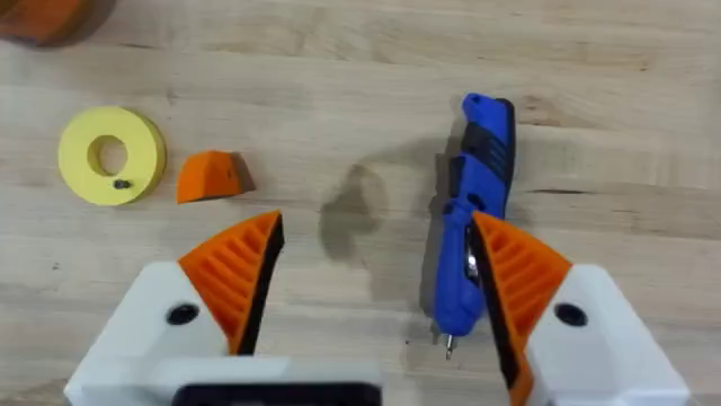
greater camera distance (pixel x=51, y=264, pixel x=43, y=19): pixel x=51, y=264
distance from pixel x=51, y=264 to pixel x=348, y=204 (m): 0.286
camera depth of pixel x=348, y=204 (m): 0.383
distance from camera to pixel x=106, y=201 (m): 0.369
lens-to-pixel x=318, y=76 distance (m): 0.377
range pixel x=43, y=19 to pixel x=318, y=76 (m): 0.226
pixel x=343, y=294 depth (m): 0.388
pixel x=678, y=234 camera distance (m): 0.383
